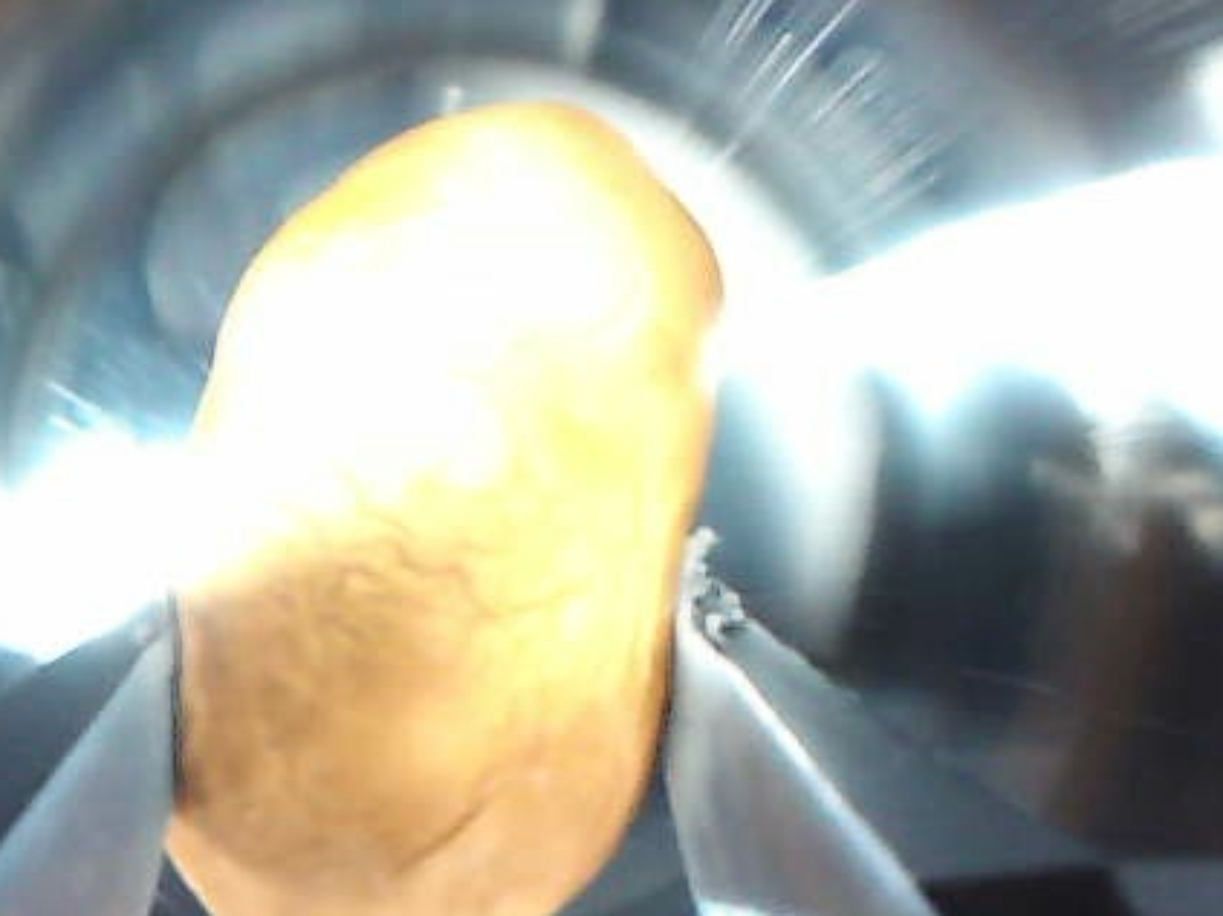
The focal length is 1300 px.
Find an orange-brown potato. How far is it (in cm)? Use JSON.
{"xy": [443, 538], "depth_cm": 11.6}
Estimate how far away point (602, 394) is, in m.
0.119
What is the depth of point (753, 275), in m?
0.214
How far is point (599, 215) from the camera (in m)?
0.125
